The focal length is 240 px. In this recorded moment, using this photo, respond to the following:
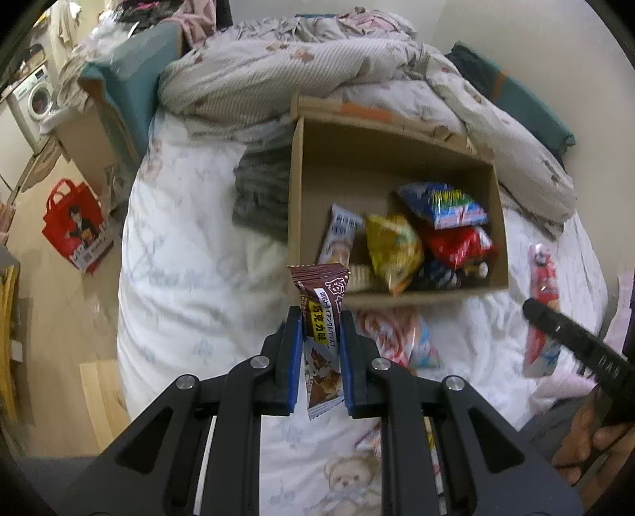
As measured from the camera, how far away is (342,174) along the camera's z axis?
328 millimetres

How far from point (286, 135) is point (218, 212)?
14.7 cm

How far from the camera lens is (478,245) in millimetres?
267

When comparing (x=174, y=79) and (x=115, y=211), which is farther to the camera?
(x=115, y=211)

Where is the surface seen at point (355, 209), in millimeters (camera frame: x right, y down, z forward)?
(48, -62, 325)

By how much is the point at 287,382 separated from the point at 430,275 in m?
0.271

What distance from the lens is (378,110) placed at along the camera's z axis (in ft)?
1.252

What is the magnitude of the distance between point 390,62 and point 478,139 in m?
0.272

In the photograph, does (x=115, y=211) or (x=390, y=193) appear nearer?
(x=390, y=193)

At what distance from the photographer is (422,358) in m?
0.221

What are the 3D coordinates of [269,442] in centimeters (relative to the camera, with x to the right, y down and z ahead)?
(-5.4, 20.4, 20.5)

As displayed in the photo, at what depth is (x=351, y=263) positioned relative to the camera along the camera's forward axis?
1.013ft

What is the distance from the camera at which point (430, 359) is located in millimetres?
223

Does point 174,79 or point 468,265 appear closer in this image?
point 468,265

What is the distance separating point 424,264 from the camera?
300 millimetres

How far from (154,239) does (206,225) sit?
86 mm

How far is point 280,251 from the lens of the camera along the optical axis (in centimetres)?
31.7
